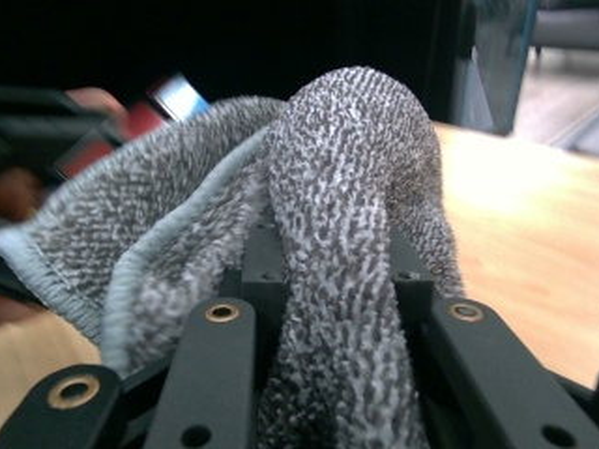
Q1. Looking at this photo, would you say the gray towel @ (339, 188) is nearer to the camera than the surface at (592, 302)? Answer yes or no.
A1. Yes.

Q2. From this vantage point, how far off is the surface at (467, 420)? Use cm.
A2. Around 6.2 cm.

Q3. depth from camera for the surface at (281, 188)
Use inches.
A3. Around 3.5 in.

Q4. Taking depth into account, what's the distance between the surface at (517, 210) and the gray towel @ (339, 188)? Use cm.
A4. I'd say 35.7 cm.

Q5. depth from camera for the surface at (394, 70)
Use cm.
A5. Maybe 142.7 cm.

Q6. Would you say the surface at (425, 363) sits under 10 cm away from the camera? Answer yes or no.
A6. Yes.

